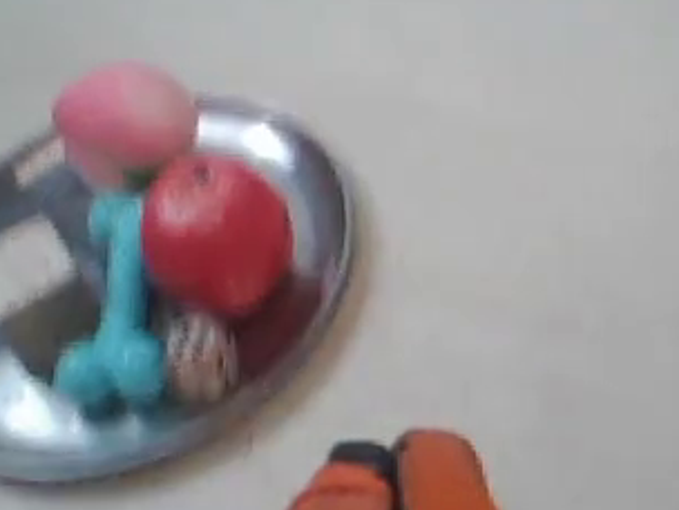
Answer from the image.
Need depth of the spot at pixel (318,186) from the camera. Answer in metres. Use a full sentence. Measured from the camera, the spot at pixel (318,186) is 0.645 metres away.
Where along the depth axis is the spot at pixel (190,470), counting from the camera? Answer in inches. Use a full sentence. The camera sees the spot at pixel (190,470) at a depth of 21.4 inches.
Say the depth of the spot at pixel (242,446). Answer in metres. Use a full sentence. The range from the camera to the spot at pixel (242,446) is 0.547 metres.
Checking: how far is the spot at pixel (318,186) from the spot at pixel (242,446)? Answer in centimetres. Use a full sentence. The spot at pixel (318,186) and the spot at pixel (242,446) are 16.9 centimetres apart.
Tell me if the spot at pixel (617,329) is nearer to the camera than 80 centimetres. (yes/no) yes
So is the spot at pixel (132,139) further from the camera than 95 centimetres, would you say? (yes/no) no
